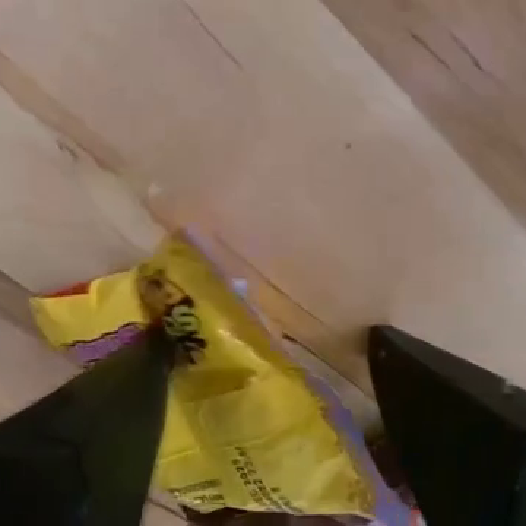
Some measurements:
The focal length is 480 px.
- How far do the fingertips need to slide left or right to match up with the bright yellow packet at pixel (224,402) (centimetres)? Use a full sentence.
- The arm's lateral step to align the jaws with the bright yellow packet at pixel (224,402) is 1.2 centimetres left.
